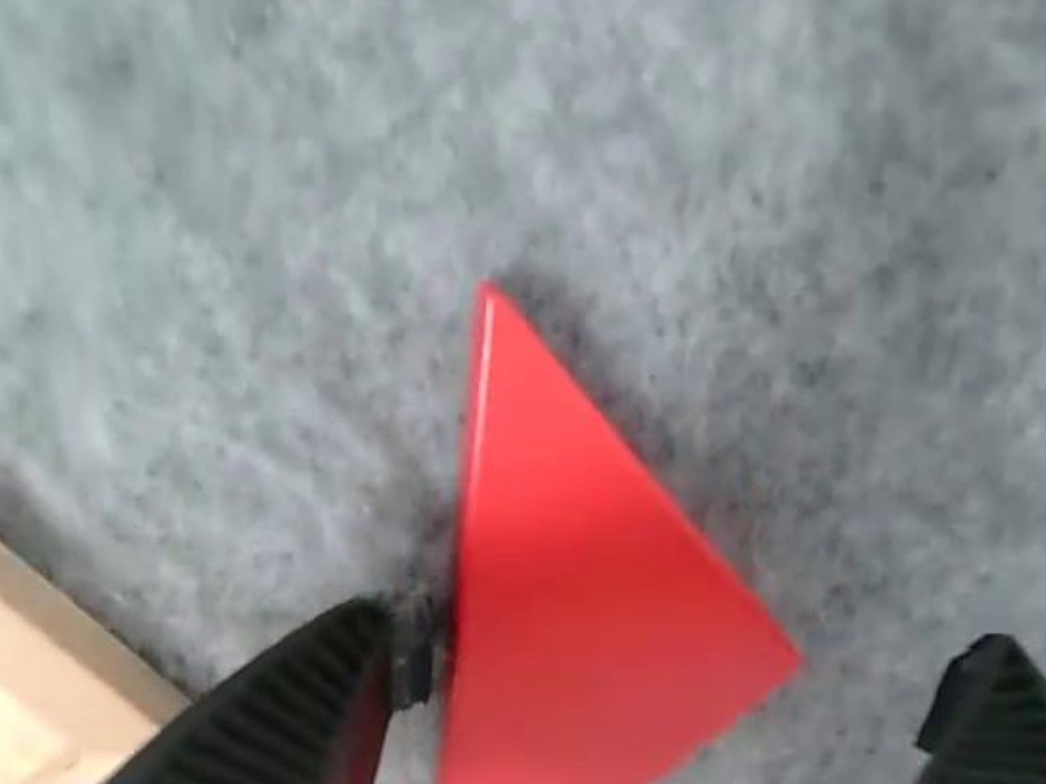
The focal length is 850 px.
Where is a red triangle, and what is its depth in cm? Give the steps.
Position in the image: (613, 649)
Edge pixels: (457, 595), (773, 622)
Apparent size = √((773 − 457)² + (622 − 595)²) = 317 px
Real size ≈ 4.3 cm
Distance from the camera = focal length × real size ÷ apparent size = 850 × 4.3 ÷ 317 = 11.5 cm
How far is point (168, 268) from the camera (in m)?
0.10
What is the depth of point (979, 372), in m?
0.12
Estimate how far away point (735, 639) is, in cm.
11.6
